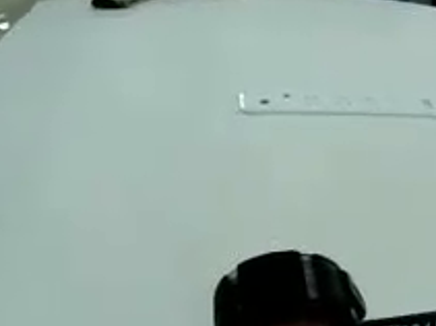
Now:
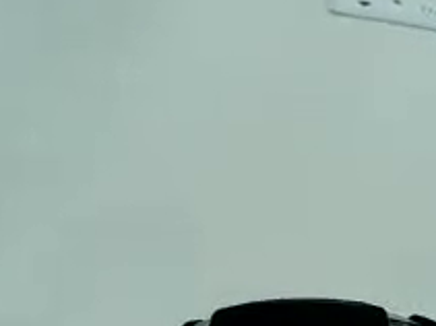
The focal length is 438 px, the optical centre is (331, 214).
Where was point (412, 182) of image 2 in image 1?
[313, 214]
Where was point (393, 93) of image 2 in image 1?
[295, 163]
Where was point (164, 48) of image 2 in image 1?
[142, 152]
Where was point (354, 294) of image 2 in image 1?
hidden
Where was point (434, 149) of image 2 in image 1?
[325, 193]
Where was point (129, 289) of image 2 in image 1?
[171, 293]
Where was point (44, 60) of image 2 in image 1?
[58, 167]
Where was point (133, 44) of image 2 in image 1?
[119, 151]
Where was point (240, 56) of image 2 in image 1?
[194, 153]
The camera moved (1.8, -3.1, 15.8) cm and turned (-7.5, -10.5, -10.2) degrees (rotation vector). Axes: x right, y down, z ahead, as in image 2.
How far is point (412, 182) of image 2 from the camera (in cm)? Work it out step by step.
Match in image 1: (313, 214)
Lens distortion: small
With the camera's turn undone = (313, 214) rotated by (7.5, 10.5, 10.2) degrees = (399, 160)
Disparity in y = 160 − 182 = -22 px
Pixels from centre = 160 − 214 = -54 px
Depth = (focal length × move down − pixels from centre × move ahead) / disparity = (438 × (-3.1) − (-54) × 15.8) / (-22) = (-1357.8 − (-853.2)) / (-22) = -504.6 / (-22) = 22.9 cm
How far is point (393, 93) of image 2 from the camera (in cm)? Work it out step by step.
Match in image 1: (295, 163)
Lens distortion: too large to triangulate
Depth by eye ≈ 27.0 cm
